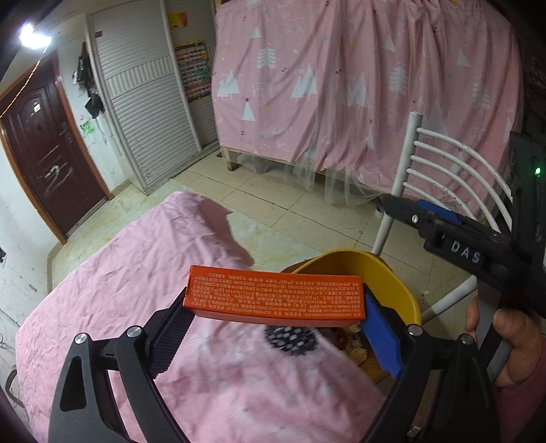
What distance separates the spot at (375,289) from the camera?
36.2 centimetres.
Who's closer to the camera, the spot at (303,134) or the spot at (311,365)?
The spot at (311,365).
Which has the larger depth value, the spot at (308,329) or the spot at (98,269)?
The spot at (98,269).
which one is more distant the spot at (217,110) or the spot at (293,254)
The spot at (217,110).
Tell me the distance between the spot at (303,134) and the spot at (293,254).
71.9 centimetres.
